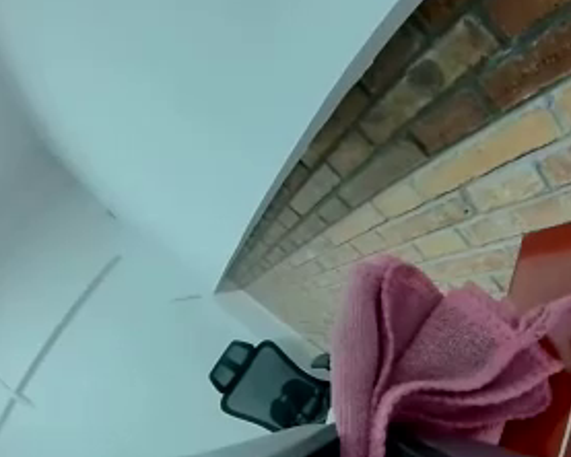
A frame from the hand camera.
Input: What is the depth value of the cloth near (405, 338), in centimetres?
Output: Its depth is about 10.1 cm.
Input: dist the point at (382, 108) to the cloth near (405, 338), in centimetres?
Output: About 38.2 cm.
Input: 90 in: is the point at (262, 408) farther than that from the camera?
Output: nope
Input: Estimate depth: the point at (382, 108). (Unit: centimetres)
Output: It's 40.9 cm away.
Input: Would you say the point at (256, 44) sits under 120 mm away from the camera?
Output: nope
